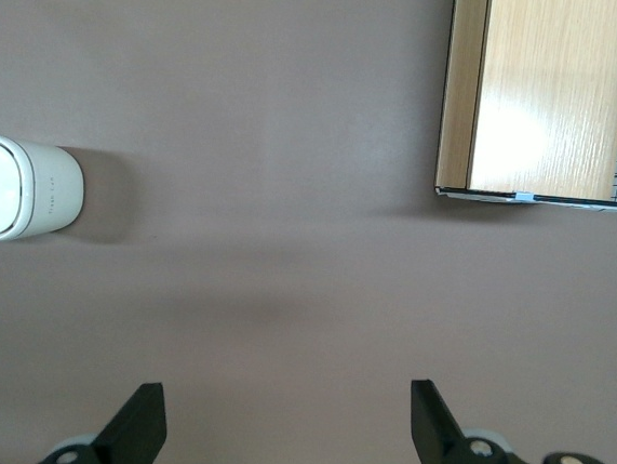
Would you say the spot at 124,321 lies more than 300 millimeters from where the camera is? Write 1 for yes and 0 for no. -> 1
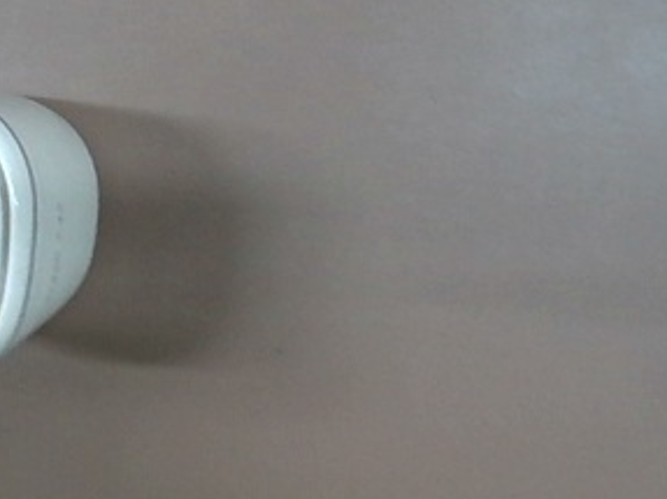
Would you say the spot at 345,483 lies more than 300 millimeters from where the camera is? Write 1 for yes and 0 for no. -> 1
